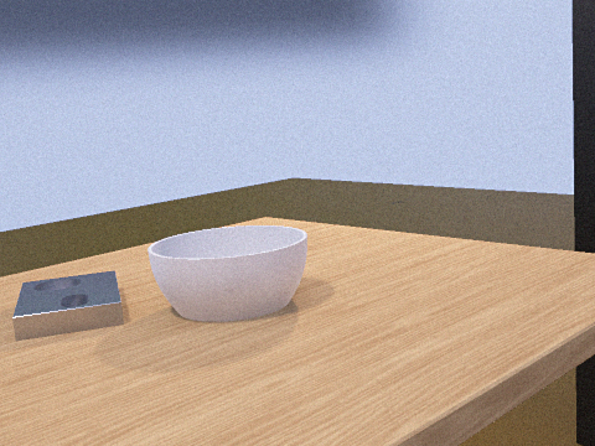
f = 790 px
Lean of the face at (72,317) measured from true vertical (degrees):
0 degrees
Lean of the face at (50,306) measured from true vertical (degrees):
89 degrees
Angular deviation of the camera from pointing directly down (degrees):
80 degrees
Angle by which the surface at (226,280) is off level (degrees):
79 degrees
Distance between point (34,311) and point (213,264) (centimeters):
17.9cm
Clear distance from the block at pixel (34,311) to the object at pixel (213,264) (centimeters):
3.7cm
